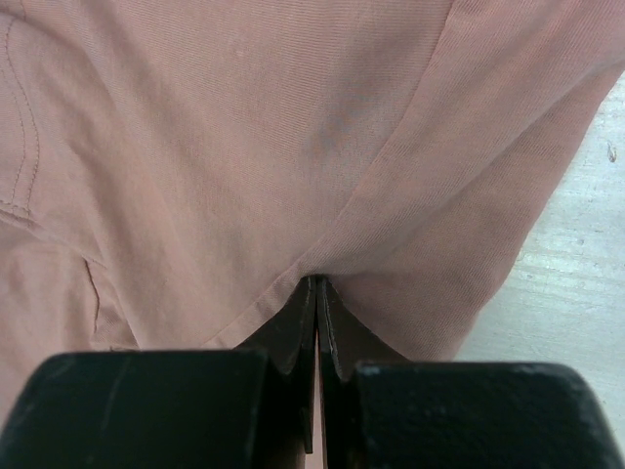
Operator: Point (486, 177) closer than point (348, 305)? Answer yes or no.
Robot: yes
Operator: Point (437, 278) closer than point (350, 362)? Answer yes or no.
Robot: no
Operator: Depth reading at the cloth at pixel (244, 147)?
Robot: about 5.5 inches
